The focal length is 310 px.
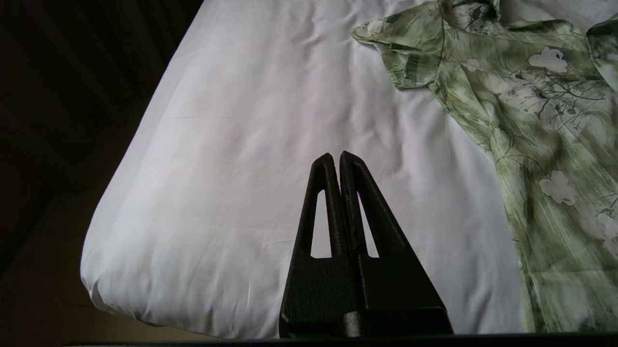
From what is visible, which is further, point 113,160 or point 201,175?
point 113,160

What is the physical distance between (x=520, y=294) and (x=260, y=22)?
51.9 cm

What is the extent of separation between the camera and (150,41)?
1245 mm

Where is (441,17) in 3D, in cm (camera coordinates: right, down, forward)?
(21.1, -25.3, 48.2)

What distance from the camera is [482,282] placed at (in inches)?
11.37

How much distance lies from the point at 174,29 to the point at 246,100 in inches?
55.76

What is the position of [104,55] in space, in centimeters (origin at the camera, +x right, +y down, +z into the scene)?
(-76.7, -46.6, 116.6)

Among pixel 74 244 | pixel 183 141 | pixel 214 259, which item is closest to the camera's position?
pixel 214 259

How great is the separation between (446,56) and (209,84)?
0.346m

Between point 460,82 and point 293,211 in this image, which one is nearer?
point 293,211

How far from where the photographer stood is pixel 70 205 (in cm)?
104.2

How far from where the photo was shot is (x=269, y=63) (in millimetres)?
452

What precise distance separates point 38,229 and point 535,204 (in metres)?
1.289

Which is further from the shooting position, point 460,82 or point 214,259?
point 460,82

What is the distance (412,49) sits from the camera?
1.530ft

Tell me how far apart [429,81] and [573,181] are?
20.8 centimetres

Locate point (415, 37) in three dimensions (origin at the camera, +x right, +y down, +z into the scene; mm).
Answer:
(170, -221, 482)

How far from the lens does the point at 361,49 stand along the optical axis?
49.2 centimetres

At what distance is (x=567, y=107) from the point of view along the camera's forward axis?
395 mm

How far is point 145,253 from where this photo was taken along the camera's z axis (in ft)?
0.896

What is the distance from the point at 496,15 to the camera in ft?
1.648

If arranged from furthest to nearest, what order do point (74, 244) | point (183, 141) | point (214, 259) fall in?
point (74, 244) → point (183, 141) → point (214, 259)

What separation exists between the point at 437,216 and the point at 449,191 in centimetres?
3.6
